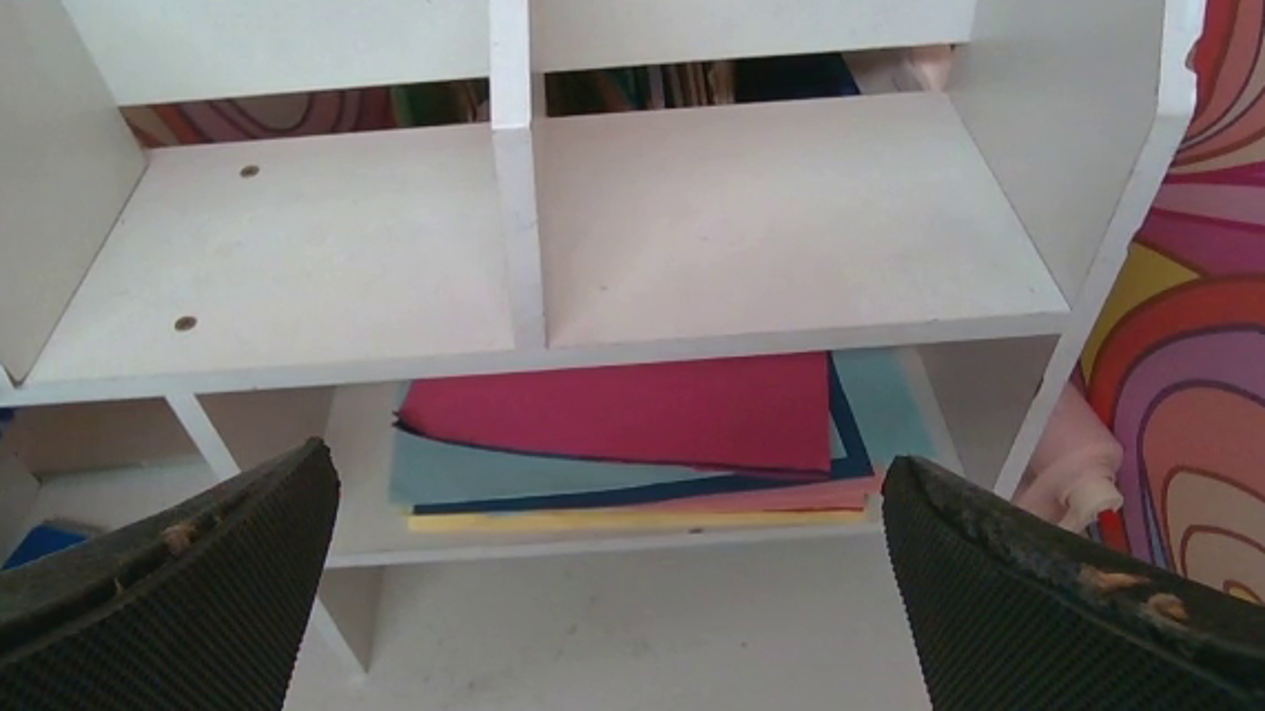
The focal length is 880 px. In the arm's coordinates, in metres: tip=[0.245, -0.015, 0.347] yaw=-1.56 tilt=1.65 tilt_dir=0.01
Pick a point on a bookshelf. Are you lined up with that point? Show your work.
Bookshelf: pixel (754, 224)
Spot straight below the gripper: (635, 706)
Error right in the picture ~ 0.048 m
Error up in the picture ~ 0.184 m
Picture right, in the arm's axes = (cos(yaw), sin(yaw)) = (cos(-1.56), sin(-1.56)) = (0.011, -1.000)
Picture up, in the arm's axes = (-sin(yaw), cos(yaw)) = (1.000, 0.011)
Move = error right * picture right + error up * picture up = 0.048 * (0.011, -1.000) + 0.184 * (1.000, 0.011) = (0.185, -0.046) m
New position = tip + move = (0.245, -0.015) + (0.185, -0.046) = (0.430, -0.061) m
Distance to move = sqrt(0.185**2 + (-0.046)**2) = 0.191 m
Lined up (within 0.02 m)? 0.191 >= 0.02, so no
